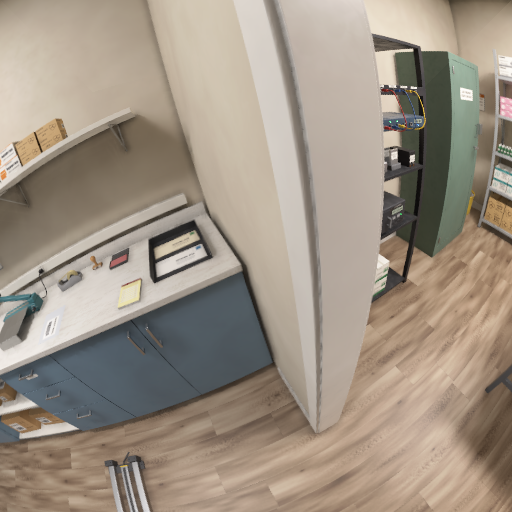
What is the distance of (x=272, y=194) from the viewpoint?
1.257 ft

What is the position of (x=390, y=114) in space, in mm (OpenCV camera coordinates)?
(745, -784, 1037)

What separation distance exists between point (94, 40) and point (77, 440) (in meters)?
2.499

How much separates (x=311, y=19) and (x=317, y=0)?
0.099ft

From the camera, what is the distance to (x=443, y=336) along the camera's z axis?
124.6cm

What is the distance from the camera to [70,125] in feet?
2.624

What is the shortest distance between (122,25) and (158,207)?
1.003m

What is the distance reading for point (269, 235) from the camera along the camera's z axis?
49.0cm

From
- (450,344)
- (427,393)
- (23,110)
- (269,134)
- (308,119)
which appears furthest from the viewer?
(450,344)

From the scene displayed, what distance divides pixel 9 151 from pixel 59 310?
2.509 ft

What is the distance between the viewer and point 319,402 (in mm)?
693

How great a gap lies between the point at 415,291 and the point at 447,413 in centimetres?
99.1

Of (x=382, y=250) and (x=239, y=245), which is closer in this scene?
(x=239, y=245)

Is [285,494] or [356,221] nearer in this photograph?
[356,221]

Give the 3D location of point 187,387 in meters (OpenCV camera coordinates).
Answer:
(-0.382, 0.733, 1.176)

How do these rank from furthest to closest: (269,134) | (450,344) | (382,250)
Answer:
(382,250) > (450,344) > (269,134)

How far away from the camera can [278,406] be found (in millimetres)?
1220

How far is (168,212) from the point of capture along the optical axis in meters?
1.247

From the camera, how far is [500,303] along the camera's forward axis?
1218 mm

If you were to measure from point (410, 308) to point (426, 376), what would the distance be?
556 millimetres

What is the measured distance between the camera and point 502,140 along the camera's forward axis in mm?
1462

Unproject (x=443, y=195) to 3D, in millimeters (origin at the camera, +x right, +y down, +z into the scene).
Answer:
(1491, -481, 1480)

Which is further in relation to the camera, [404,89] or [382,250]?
[382,250]
